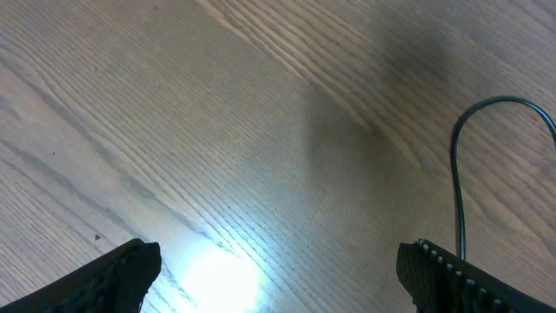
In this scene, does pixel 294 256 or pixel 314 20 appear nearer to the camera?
pixel 294 256

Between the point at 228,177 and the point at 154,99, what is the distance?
119 millimetres

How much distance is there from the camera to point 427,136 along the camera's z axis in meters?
0.283

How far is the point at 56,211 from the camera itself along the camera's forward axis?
300 millimetres

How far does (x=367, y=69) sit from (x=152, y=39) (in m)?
0.237

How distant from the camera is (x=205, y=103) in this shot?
0.301 m

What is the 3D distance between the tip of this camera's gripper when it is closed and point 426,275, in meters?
0.048

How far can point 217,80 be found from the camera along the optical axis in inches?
11.91

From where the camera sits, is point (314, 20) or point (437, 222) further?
point (314, 20)

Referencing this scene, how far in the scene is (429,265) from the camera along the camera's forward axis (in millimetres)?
87

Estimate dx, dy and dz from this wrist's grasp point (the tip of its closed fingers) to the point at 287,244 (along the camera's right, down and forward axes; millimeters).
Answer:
(9, 54, 186)

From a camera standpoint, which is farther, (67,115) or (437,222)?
(67,115)

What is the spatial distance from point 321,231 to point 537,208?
0.208 meters

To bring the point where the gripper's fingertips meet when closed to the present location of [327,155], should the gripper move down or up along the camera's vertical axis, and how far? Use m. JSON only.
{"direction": "up", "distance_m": 0.035}

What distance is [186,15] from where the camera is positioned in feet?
1.026

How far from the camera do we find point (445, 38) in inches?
11.46

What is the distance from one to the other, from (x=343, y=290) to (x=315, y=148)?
0.142 metres

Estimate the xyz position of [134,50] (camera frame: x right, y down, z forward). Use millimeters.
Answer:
(-163, -118, 312)

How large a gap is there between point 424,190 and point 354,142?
83mm

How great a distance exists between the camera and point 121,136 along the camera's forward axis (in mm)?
303

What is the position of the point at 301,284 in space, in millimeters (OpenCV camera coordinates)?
(21, 126, 277)

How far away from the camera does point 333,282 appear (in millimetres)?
275

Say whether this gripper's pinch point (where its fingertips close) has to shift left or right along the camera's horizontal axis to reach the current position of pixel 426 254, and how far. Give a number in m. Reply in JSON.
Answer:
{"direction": "right", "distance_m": 0.047}

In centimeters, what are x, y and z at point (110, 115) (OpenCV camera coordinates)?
(-18.6, -4.6, 30.6)

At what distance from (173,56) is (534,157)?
385 millimetres
